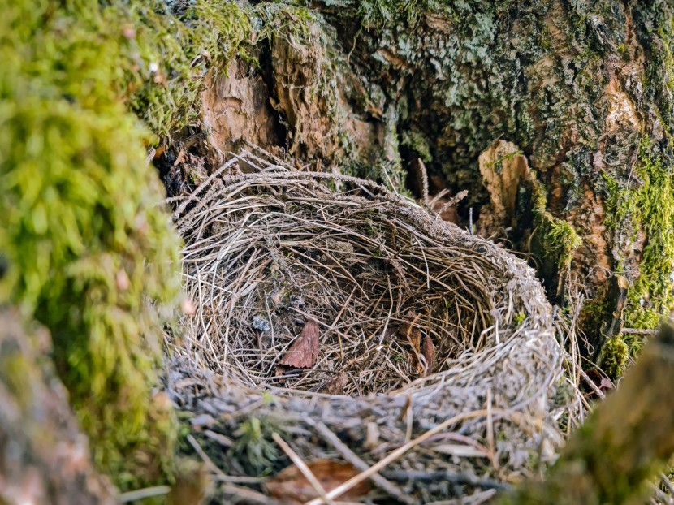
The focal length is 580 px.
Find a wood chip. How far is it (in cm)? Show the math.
Position in the image: (302, 350)
Edges: (282, 373), (317, 324)
Size in pixels = sqrt((317 - 282)^2 + (373 - 324)^2) = 60 px
Actual size: about 1.9 cm
Distance = focal length * actual size / size in pixels = 580 * 1.9 / 60 = 18.4 cm
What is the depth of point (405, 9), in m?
0.199
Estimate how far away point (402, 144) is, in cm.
22.2
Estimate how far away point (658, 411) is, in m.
0.099
